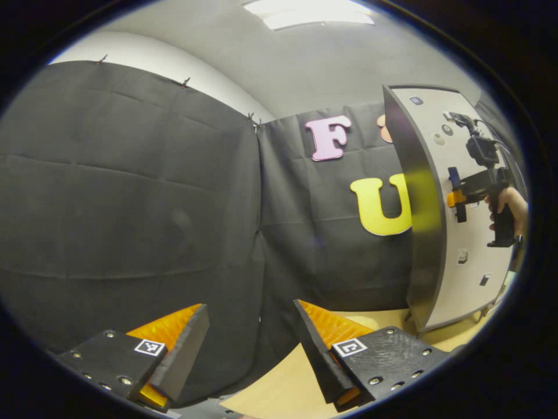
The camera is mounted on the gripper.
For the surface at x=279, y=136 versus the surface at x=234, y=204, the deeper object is the surface at x=279, y=136.
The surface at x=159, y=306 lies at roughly 18.4 in from the camera.
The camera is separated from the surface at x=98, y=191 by 14.6 in.
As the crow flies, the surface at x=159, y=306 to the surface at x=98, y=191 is 19.6 in.
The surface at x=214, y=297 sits 27.4 in from the camera.
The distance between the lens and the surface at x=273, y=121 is 49.1 in.
